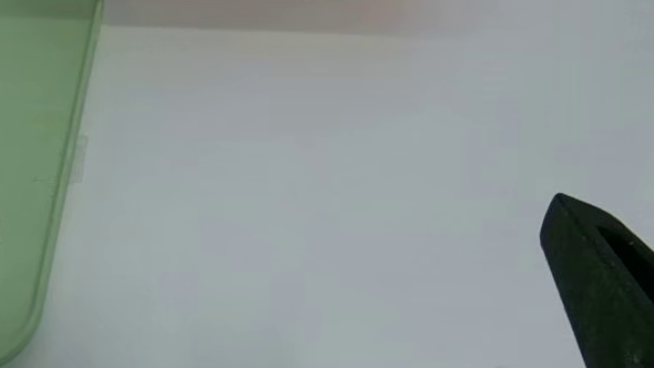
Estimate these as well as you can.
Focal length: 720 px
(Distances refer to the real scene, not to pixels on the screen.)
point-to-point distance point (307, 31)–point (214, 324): 19.4 centimetres
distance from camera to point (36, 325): 30.4 centimetres
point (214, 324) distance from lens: 32.0 centimetres
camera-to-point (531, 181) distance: 39.2 centimetres
